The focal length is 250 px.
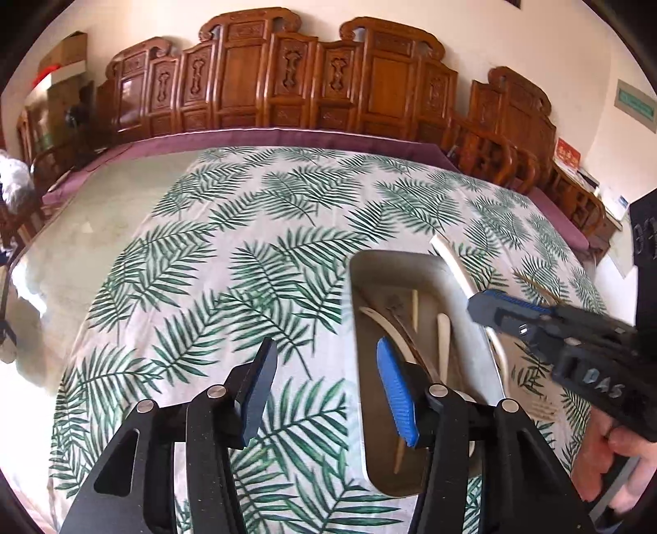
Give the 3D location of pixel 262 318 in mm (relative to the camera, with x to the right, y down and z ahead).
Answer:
(-64, 38, 240)

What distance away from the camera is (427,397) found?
0.076 metres

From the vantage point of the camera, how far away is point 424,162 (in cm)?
89.0

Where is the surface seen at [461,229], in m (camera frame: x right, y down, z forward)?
(0.232, -0.088, 0.391)

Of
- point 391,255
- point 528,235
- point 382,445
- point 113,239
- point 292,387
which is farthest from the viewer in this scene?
point 528,235

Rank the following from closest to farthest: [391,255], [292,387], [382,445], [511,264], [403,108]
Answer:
[382,445], [292,387], [391,255], [511,264], [403,108]

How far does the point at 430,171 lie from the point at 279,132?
28.28 inches

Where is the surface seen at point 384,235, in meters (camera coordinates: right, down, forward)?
(0.078, -0.061, 0.343)

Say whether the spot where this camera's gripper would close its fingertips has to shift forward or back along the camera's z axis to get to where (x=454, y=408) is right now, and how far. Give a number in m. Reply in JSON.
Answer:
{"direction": "back", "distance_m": 0.063}

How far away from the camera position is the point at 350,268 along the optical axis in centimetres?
22.9

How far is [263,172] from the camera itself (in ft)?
1.454

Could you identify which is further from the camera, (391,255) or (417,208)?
(417,208)

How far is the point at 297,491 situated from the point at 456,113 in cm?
146.3

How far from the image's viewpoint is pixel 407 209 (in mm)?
404

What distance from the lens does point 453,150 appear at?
95.6 cm

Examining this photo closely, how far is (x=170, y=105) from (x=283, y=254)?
132.2cm

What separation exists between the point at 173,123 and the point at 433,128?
1351 millimetres

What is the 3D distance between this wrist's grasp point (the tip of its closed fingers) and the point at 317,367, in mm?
93

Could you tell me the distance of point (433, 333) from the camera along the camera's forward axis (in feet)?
0.795

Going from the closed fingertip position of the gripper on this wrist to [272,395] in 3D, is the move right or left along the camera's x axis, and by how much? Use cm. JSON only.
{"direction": "left", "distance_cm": 4.6}

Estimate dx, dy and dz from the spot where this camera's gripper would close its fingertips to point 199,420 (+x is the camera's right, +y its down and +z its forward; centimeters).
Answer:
(-4.0, 0.9, -6.8)

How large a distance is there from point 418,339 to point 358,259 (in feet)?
0.330

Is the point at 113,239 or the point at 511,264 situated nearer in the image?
the point at 113,239

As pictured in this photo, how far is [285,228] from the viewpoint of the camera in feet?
1.094

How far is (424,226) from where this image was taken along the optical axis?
376 millimetres

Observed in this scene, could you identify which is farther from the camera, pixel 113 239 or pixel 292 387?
pixel 113 239

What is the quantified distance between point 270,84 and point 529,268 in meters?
1.232
